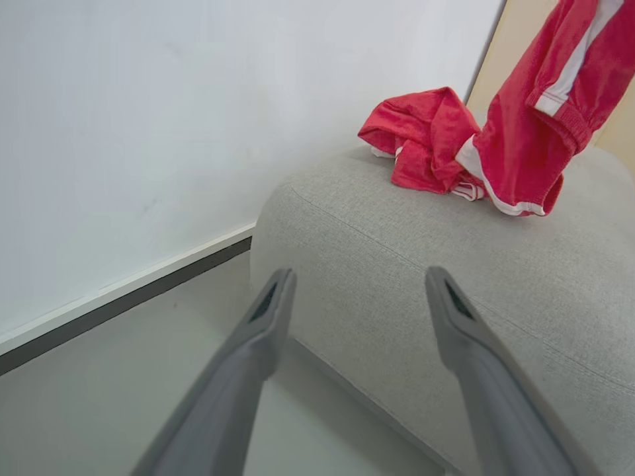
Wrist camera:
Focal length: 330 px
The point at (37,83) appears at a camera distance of 36.2 centimetres.
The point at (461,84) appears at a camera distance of 130.6 centimetres.
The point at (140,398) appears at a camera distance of 50.2 centimetres.
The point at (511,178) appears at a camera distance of 34.2 centimetres.
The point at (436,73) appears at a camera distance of 107.7 centimetres.
